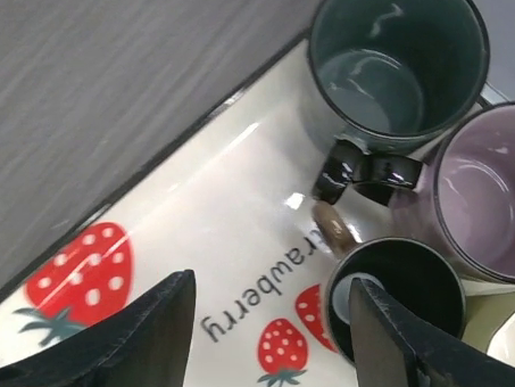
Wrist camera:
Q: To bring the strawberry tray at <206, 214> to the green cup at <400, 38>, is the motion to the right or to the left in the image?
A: right
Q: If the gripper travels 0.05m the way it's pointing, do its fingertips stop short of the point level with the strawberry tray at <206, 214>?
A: yes
